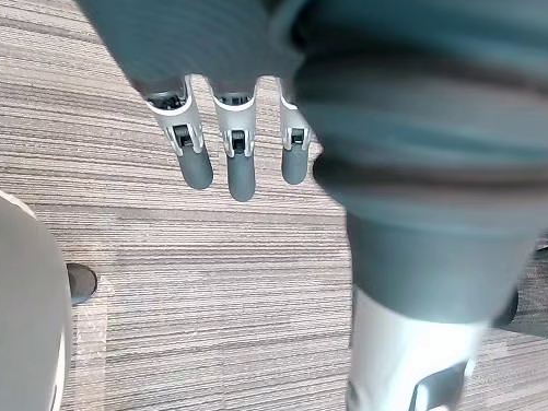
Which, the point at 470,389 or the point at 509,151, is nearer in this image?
the point at 509,151

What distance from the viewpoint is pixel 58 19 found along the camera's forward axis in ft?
1.74

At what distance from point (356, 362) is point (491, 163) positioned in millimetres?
51

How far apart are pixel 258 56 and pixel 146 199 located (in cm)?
49.5

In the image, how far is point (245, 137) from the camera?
142mm

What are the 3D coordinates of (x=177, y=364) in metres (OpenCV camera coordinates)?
(-0.151, 0.249, 0.492)

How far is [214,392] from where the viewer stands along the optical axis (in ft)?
1.65

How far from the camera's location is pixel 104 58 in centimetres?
54.5

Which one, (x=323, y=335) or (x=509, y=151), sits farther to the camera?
(x=323, y=335)

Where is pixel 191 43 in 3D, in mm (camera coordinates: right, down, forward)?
(-17, -33, 71)

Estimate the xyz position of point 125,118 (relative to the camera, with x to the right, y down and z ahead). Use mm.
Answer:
(-238, -138, 537)

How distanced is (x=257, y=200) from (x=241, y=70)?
1.720 ft

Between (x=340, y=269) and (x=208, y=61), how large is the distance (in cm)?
60.8

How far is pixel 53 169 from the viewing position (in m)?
0.48

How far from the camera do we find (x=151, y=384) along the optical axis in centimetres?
47.1

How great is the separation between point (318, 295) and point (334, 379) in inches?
6.25

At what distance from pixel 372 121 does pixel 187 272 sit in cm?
51.3

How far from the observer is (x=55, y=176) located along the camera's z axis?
1.570ft

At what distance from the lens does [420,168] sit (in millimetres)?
50

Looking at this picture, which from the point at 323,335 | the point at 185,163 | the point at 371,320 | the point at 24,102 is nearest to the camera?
the point at 371,320

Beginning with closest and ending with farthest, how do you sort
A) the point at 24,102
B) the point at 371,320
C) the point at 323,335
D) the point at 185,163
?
the point at 371,320, the point at 185,163, the point at 24,102, the point at 323,335

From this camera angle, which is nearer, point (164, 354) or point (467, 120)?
point (467, 120)

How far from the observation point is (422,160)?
1.97 inches
